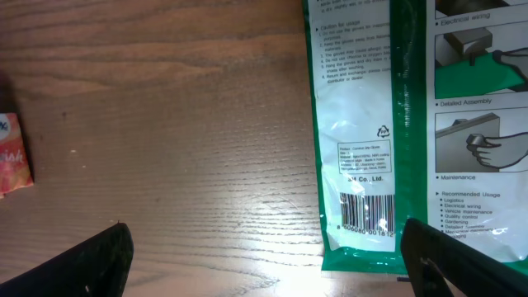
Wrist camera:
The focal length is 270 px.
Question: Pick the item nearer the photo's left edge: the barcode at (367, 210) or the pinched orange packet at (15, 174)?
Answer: the pinched orange packet

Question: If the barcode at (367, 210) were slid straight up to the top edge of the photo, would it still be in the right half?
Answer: yes

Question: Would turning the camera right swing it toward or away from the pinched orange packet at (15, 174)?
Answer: away from

